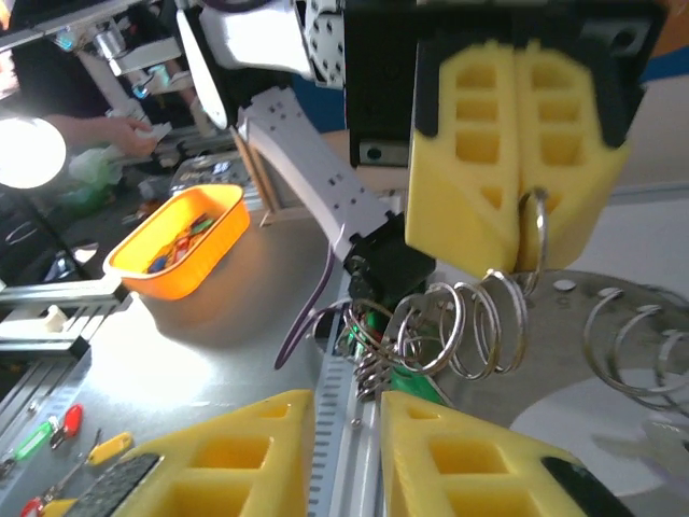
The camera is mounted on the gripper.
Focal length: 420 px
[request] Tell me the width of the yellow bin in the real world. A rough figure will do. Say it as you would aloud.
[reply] Twenty-four centimetres.
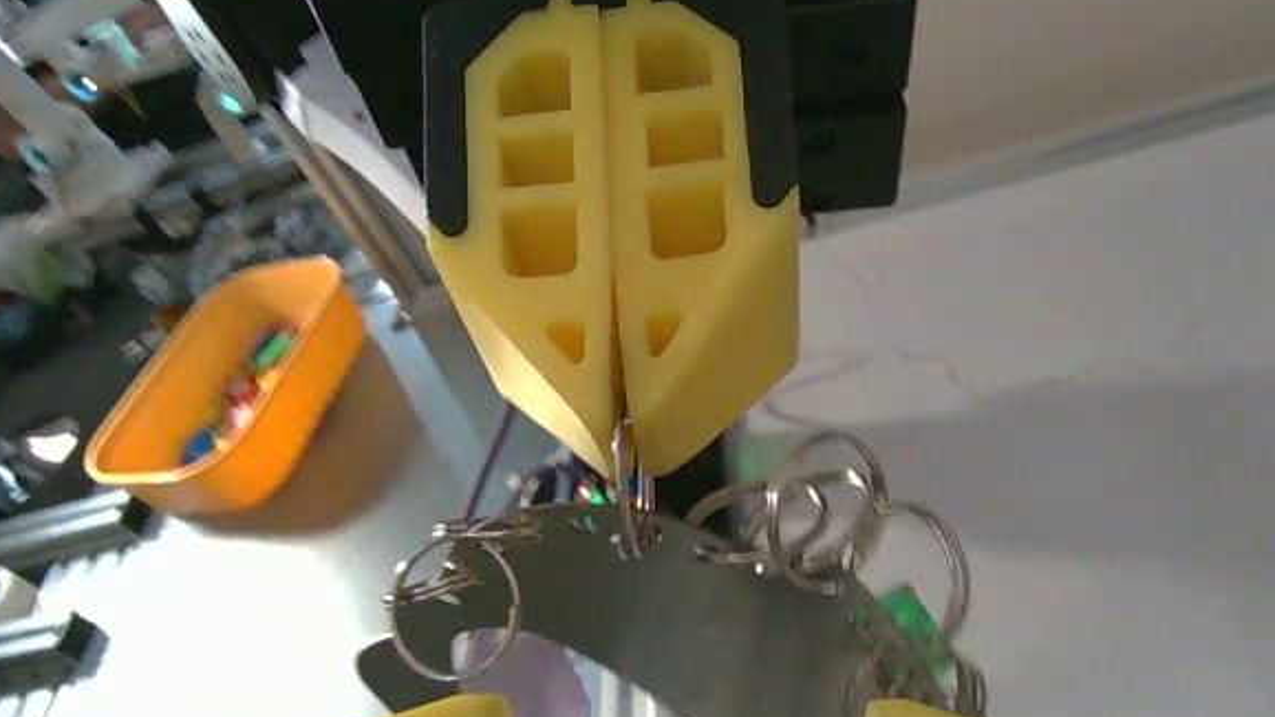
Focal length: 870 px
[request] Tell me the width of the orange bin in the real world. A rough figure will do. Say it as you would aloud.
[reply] Twenty-five centimetres.
